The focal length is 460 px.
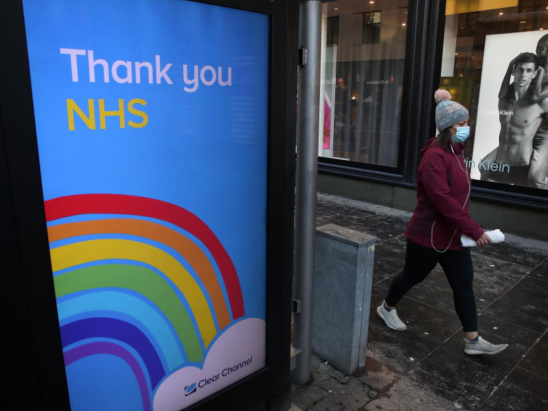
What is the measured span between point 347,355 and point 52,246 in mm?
2302

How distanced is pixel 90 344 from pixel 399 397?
214 cm

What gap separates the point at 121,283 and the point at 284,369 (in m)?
1.33

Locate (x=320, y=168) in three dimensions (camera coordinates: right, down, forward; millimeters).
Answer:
(982, -767, 9621)

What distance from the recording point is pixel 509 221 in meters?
6.81

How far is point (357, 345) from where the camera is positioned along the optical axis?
11.0ft

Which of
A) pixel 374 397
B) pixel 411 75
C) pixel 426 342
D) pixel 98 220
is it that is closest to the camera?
pixel 98 220

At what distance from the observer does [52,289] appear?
179cm

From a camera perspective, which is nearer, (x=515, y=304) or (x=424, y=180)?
(x=424, y=180)

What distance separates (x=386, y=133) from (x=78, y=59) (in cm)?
777

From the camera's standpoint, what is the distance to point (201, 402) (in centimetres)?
245

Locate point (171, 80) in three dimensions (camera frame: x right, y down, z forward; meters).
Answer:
(-0.45, -0.55, 2.02)

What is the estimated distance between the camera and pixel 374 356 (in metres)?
3.65

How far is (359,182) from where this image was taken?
889cm

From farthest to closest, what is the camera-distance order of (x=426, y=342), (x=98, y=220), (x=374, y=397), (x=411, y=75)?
(x=411, y=75) → (x=426, y=342) → (x=374, y=397) → (x=98, y=220)

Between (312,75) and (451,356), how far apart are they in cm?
248

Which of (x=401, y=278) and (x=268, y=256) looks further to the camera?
(x=401, y=278)

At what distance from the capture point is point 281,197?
2.57 metres

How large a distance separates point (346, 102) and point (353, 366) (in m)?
7.16

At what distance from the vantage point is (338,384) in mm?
3285

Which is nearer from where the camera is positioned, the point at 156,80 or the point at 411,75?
the point at 156,80

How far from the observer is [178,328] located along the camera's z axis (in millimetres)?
2287

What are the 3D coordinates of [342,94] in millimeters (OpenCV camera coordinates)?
(1448, -2346, 9691)
